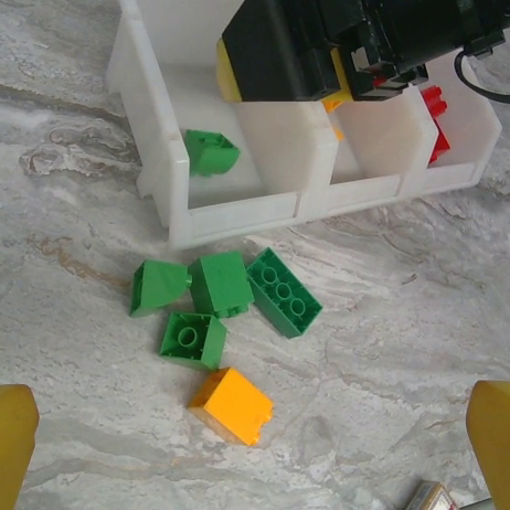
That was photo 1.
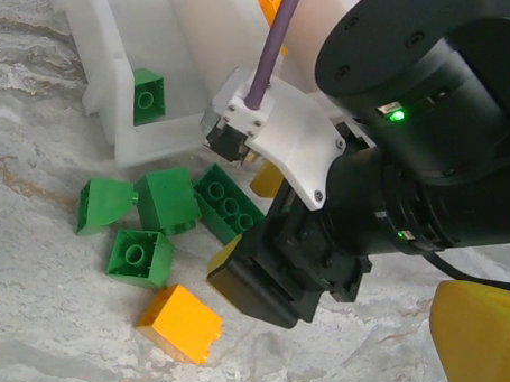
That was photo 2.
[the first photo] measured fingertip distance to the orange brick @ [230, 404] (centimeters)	18.7
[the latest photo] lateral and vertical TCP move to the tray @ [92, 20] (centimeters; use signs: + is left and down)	(7.5, -2.2)
